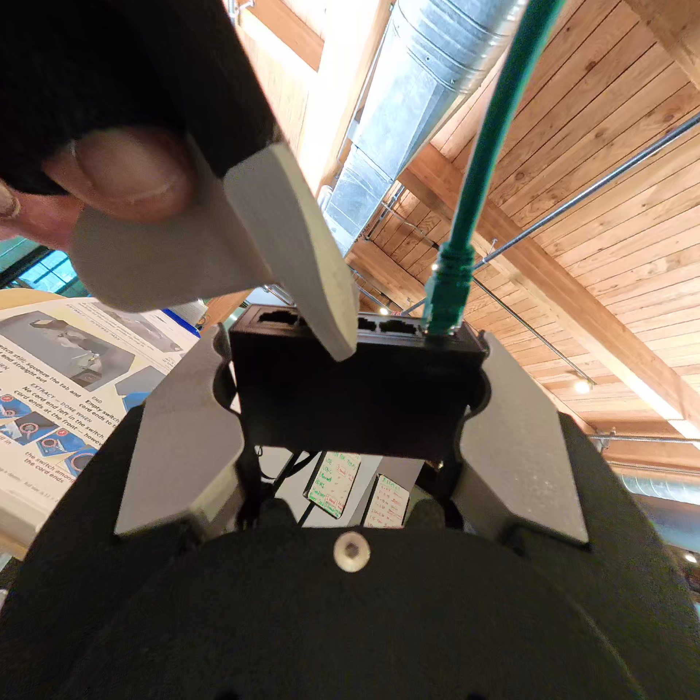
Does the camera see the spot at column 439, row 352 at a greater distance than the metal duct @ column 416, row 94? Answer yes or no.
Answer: no
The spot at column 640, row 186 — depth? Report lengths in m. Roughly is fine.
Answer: Roughly 1.83m from the viewpoint.
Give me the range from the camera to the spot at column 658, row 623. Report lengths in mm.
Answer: That's 45mm.
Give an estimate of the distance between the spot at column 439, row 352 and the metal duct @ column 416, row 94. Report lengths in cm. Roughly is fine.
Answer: About 171cm, straight-line.
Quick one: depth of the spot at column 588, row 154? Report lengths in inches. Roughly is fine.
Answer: Estimated at 72in.
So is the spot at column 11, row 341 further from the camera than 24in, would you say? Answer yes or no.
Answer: no
